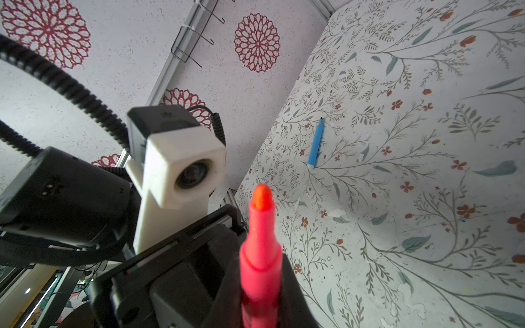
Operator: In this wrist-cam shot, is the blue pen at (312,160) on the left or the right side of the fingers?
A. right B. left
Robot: A
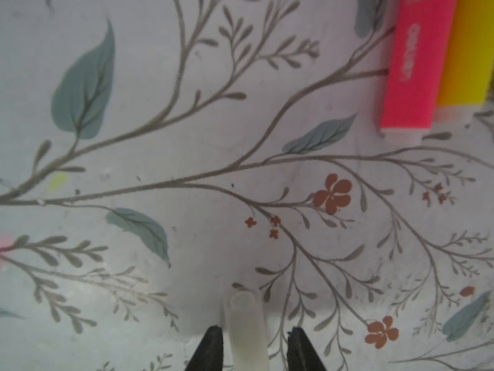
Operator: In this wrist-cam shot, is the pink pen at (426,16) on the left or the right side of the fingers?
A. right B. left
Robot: A
